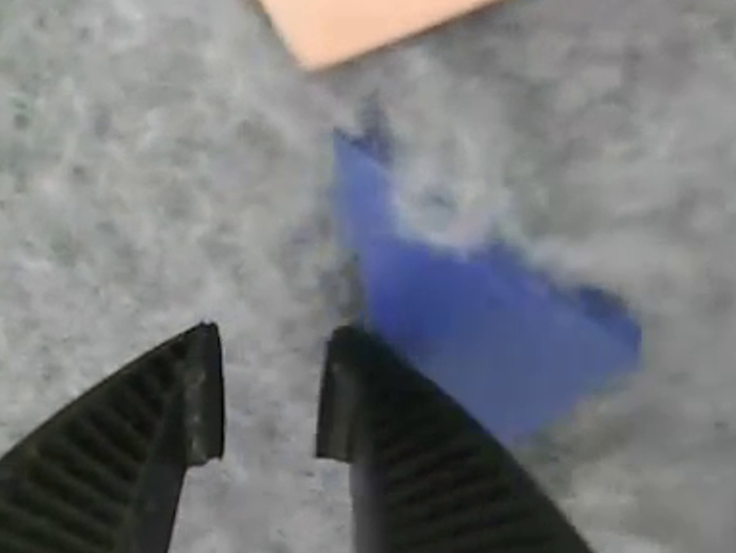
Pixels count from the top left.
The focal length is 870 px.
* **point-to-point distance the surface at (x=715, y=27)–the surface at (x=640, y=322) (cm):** 4.1
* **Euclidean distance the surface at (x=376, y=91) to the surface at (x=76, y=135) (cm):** 4.3
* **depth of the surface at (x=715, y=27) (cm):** 9.5
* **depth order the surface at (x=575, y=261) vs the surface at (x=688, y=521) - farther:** surface at (x=688, y=521)
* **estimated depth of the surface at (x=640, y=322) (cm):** 12.0
